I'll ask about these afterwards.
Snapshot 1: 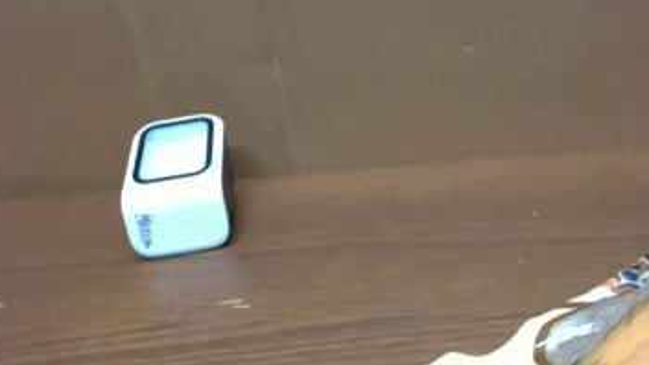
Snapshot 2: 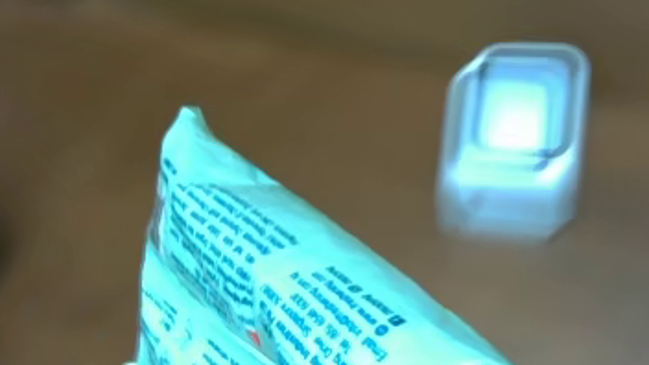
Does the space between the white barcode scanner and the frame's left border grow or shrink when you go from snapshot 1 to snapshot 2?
Grow.
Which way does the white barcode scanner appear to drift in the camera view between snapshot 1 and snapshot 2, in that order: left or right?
Right.
